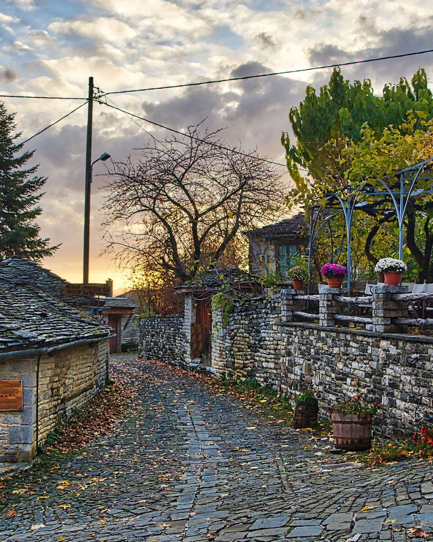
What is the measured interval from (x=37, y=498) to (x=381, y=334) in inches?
221

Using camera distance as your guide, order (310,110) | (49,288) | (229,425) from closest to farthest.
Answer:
(229,425) < (310,110) < (49,288)

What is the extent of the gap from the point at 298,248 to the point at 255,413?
1222 centimetres

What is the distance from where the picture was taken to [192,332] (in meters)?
20.6

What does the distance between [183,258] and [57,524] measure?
17527mm

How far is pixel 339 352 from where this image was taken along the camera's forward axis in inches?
389

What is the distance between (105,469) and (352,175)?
305 inches

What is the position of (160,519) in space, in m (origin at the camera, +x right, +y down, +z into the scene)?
(-0.65, 2.87, 6.02)

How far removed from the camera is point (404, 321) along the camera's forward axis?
8141mm

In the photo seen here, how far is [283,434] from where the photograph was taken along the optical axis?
977 cm

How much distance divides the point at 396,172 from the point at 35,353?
745 centimetres

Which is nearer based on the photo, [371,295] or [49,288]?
[371,295]

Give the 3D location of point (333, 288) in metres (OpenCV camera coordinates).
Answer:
(2.49, 0.36, 11.08)

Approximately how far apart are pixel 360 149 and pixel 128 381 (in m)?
11.9

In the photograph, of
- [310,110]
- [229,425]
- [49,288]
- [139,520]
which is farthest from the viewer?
[49,288]

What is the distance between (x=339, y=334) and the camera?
32.5ft

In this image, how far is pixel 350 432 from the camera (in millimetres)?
7977

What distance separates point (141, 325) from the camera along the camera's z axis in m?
29.1

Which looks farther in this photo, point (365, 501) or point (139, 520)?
point (139, 520)

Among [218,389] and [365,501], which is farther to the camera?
[218,389]

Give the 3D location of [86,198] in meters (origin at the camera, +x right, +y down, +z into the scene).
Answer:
(-3.82, -2.12, 15.29)

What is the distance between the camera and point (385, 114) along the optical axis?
589 inches

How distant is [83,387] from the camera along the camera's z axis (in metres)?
12.9
